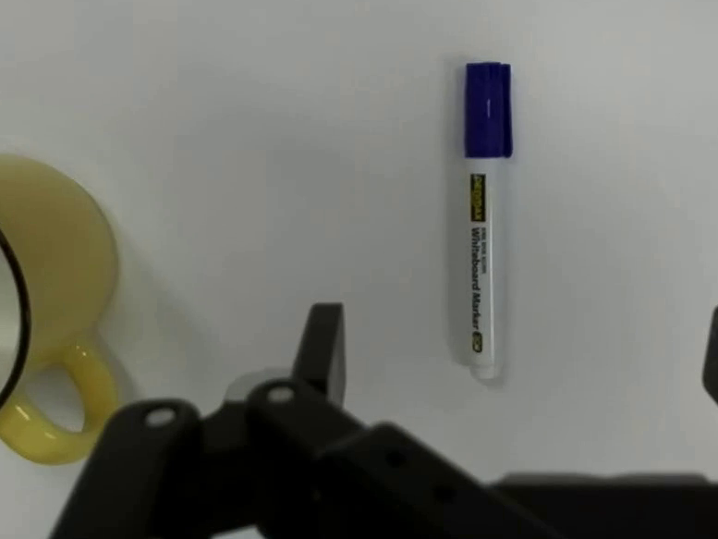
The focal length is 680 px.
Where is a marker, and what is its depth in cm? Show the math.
Location: (487, 76)
Edge pixels: (484, 379), (489, 63)
Apparent size = √((489 - 484)² + (379 - 63)²) = 316 px
True size ≈ 13.1 cm
Depth = focal length · true size / apparent size = 680 · 13.1 / 316 = 28.2 cm
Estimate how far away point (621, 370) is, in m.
0.30
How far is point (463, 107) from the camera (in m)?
0.28
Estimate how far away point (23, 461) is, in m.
0.31
